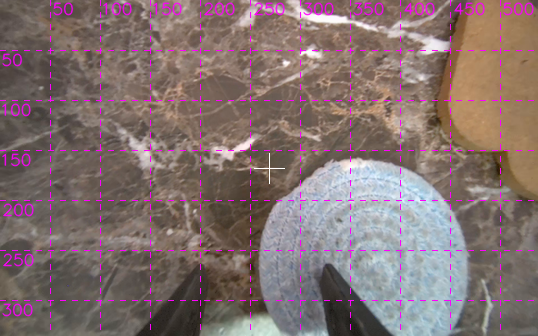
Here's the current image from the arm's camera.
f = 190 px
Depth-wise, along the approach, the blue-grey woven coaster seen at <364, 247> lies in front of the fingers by 0.7 cm.
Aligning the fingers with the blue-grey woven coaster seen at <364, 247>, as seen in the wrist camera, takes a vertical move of 1.0 cm up.
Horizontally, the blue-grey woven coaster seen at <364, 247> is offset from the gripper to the right.
